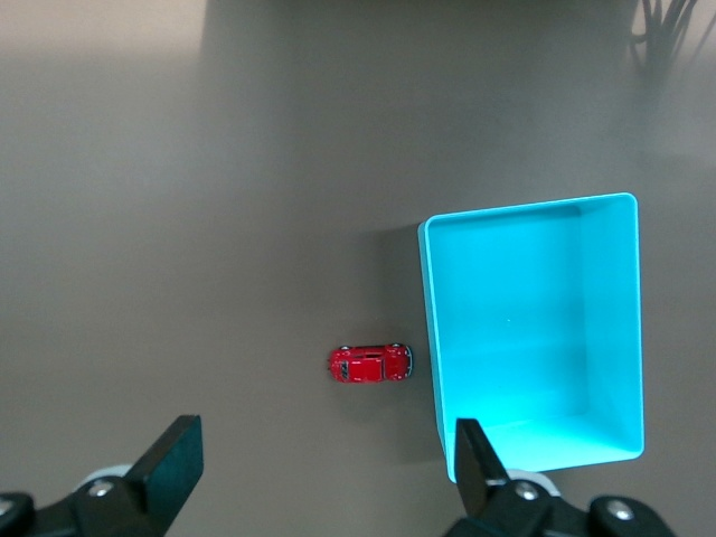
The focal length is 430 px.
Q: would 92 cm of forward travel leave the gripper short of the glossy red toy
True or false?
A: False
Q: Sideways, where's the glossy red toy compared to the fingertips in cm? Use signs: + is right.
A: 3.7
